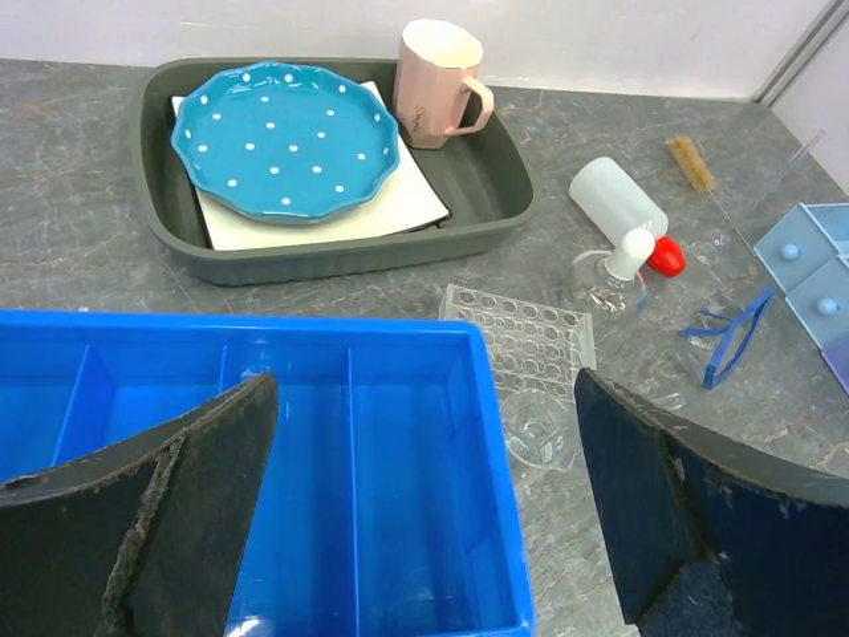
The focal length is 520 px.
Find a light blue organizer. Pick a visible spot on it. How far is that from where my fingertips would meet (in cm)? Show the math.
Where the fingertips would meet: at (425, 385), depth ~ 14.9 cm
Light blue organizer: at (803, 251), depth ~ 56.8 cm
Forward = object depth - fingertip depth = 56.8 - 14.9 = 41.9 cm
Right of the fingertips ~ 41.2 cm
Down from the fingertips ~ -9.5 cm
Total distance = sqrt(forward**2 + right**2 + down**2) = sqrt(41.9**2 + 41.2**2 + (-9.5)**2) = 59.5 cm
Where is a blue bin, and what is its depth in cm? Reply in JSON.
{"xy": [388, 536], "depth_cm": 35.5}
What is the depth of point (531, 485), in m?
0.403
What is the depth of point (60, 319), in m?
0.306
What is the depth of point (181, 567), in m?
0.093
